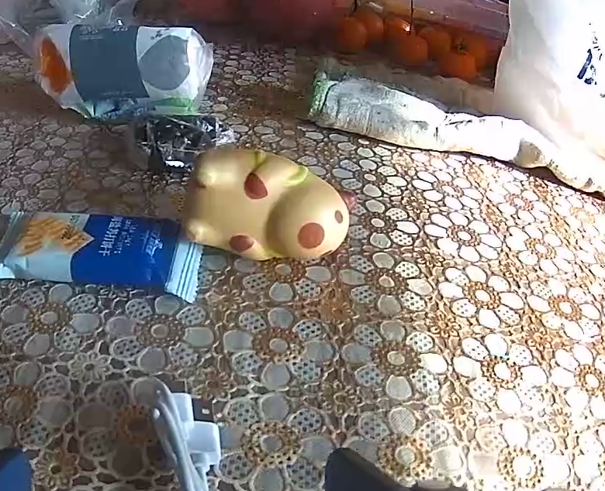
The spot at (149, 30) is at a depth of 0.318 metres.
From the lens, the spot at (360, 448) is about 0.199 metres away.
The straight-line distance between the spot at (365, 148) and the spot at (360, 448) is 0.221 metres.
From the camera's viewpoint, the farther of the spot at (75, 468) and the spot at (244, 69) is the spot at (244, 69).
